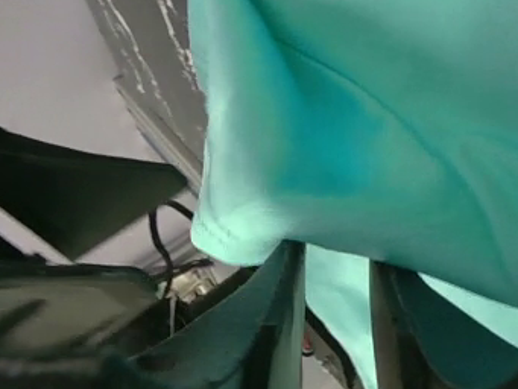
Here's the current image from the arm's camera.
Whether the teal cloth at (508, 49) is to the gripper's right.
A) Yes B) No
A)
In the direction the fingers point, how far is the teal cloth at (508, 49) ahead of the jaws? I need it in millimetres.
17 millimetres
